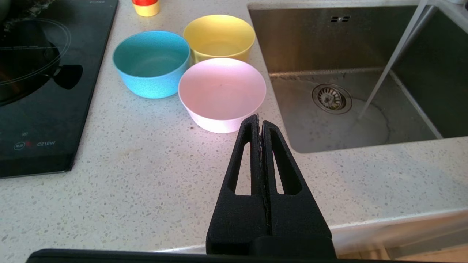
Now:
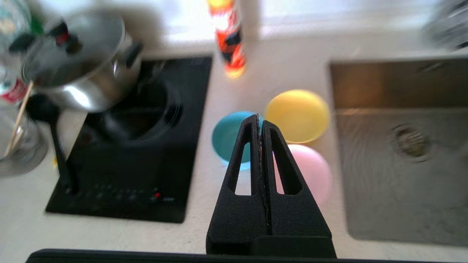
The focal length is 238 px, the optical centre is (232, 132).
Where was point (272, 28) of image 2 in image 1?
out of view
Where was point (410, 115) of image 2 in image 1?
[325, 77]
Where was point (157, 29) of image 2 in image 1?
out of view
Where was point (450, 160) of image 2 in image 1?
[363, 110]
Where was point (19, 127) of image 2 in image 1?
out of view
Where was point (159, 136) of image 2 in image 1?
[38, 75]
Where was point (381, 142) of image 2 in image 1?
[304, 100]
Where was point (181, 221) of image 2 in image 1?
[68, 169]
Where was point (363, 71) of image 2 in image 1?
[281, 22]
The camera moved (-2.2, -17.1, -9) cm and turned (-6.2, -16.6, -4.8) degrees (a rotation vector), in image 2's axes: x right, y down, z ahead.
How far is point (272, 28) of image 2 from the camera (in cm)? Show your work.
In image 1: out of view, so can't triangulate
Estimated depth ≈ 63.5 cm
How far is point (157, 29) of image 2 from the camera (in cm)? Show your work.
In image 1: out of view, so can't triangulate
Estimated depth ≈ 65.8 cm
